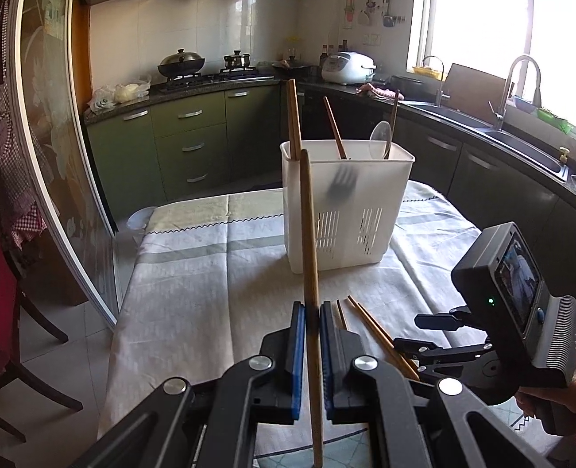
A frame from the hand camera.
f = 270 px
Is it the case that the point at (338,298) lies farther from the camera than the point at (156,83)?
Answer:
no
Is it the case that the point at (338,420) lies farther from the camera than the point at (423,170)?
Answer:
no
Is it the case that the point at (395,262) lies farther from the camera than the point at (334,154)?
Answer:
yes
